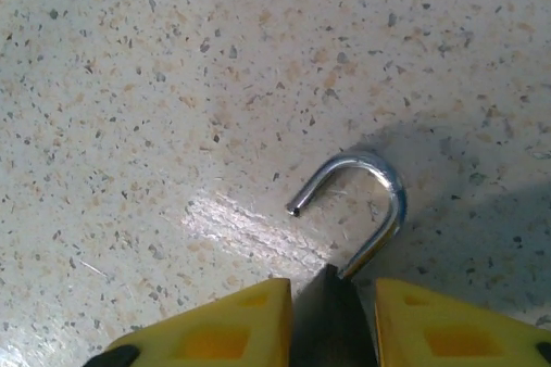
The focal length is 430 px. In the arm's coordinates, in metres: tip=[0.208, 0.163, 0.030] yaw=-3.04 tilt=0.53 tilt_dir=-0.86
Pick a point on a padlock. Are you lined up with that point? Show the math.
Padlock: pixel (334, 365)
Where the gripper would land: (358, 270)
Offset right in the picture: about -0.001 m
Offset up in the picture: about -0.016 m
Picture right, in the arm's axes = (cos(yaw), sin(yaw)) = (cos(-3.04), sin(-3.04)) = (-0.995, -0.101)
Picture up, in the arm's axes = (-sin(yaw), cos(yaw)) = (0.101, -0.995)
Move = offset right * picture right + offset up * picture up = -0.001 * (-0.995, -0.101) + (-0.016) * (0.101, -0.995) = (-0.001, 0.016) m
Goal = tip + move = (0.208, 0.163) + (-0.001, 0.016) = (0.207, 0.179) m
Distance to move = sqrt((-0.001)^2 + 0.016^2) = 0.016 m
Lined up (within 0.02 m)? 0.016 < 0.02, so yes
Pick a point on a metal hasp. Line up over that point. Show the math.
Metal hasp: pixel (365, 160)
Where the gripper would land: (358, 270)
Offset right in the picture: about 0.002 m
Offset up in the picture: about 0.029 m
Picture right, in the arm's axes = (cos(yaw), sin(yaw)) = (cos(-3.04), sin(-3.04)) = (-0.995, -0.101)
Picture up, in the arm's axes = (-sin(yaw), cos(yaw)) = (0.101, -0.995)
Move = offset right * picture right + offset up * picture up = 0.002 * (-0.995, -0.101) + 0.029 * (0.101, -0.995) = (0.001, -0.029) m
Goal = tip + move = (0.208, 0.163) + (0.001, -0.029) = (0.209, 0.134) m
Distance to move = sqrt(0.001^2 + (-0.029)^2) = 0.029 m
Lined up to begin with (within 0.02 m)? 0.029 >= 0.02, so no
